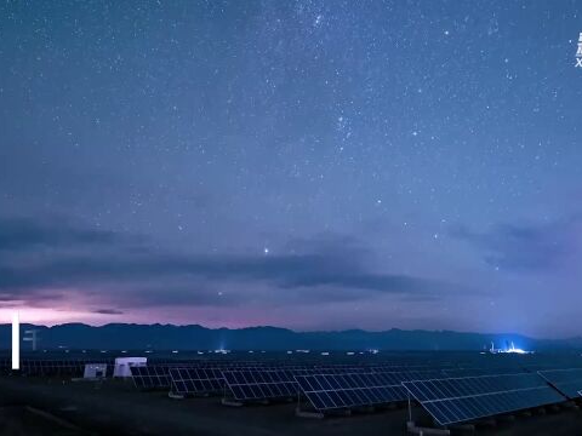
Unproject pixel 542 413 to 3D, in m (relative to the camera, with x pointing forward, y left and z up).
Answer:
(31.79, -15.01, -11.72)

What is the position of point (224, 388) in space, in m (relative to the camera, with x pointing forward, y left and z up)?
(40.22, 4.77, -12.46)

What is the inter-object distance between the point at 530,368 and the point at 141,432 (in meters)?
44.9

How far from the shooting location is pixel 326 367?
5561 centimetres

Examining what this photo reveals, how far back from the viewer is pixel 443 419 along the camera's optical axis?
22921mm

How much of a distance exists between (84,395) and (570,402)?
35.5 metres

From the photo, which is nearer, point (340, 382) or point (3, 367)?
point (340, 382)

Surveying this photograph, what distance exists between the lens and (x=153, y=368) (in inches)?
1931

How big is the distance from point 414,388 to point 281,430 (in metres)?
6.48

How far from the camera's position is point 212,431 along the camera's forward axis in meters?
25.4

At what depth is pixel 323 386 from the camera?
1191 inches

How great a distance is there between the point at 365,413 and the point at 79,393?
26009 millimetres

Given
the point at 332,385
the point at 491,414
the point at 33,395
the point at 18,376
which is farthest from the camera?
the point at 18,376

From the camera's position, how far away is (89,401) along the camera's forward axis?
3861 centimetres

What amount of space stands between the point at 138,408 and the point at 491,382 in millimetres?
21217

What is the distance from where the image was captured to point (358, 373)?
1366 inches

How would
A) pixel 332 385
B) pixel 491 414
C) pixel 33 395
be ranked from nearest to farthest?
pixel 491 414
pixel 332 385
pixel 33 395

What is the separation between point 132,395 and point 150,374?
13.7 feet

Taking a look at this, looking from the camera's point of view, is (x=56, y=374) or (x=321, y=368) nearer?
(x=321, y=368)

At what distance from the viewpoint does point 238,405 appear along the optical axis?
114 ft

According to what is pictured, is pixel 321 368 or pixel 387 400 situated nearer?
pixel 387 400

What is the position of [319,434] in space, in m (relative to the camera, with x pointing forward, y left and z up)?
(24.86, -1.31, -9.88)

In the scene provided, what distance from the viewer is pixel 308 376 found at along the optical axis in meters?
31.4
